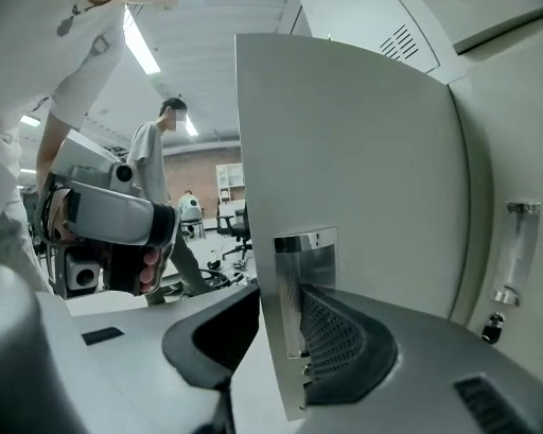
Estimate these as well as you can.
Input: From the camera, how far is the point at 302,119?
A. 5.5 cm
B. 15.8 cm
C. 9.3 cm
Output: C
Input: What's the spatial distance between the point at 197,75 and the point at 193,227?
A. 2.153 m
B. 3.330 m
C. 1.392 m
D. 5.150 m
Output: B
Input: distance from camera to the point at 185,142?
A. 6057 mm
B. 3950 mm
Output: B
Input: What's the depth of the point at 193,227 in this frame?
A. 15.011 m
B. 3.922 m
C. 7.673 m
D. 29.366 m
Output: B
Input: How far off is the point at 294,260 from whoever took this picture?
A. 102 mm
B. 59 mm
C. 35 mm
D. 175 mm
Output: A
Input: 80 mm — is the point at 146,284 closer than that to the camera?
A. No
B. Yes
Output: A
